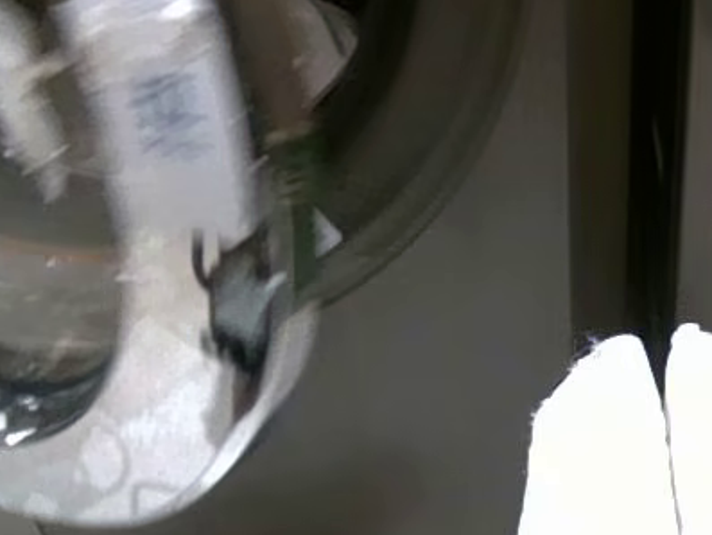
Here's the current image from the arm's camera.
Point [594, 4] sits 0.692m from the camera.
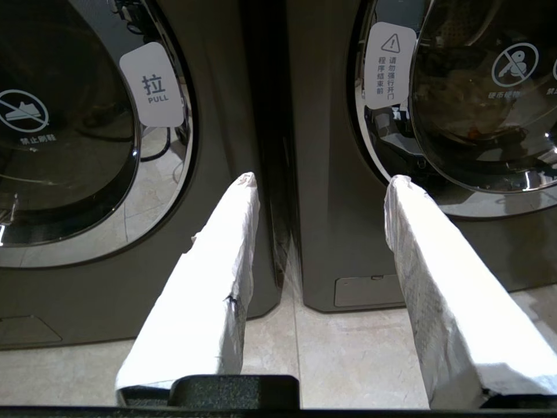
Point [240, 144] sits 0.515m from the camera.
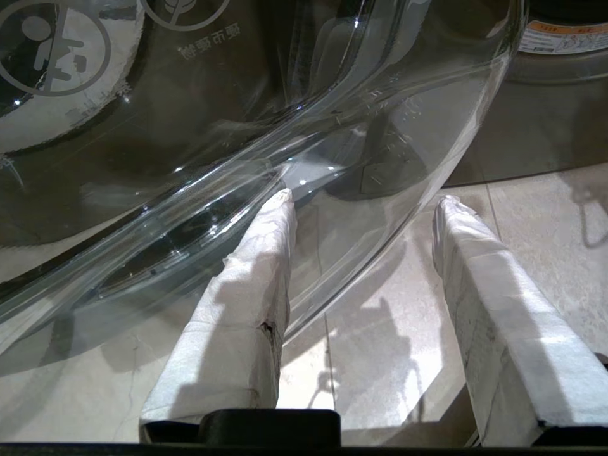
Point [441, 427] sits 0.627m from the camera.
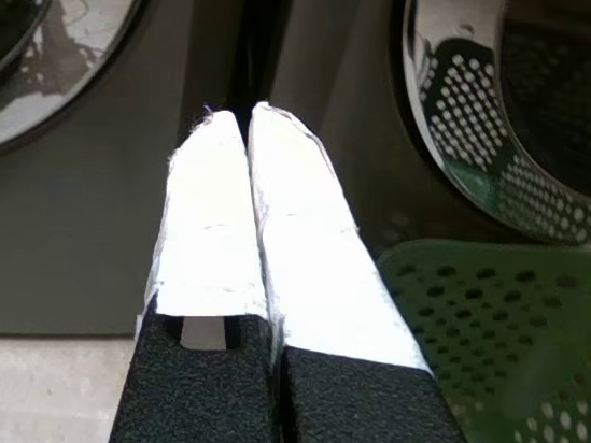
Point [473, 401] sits 0.832m from the camera.
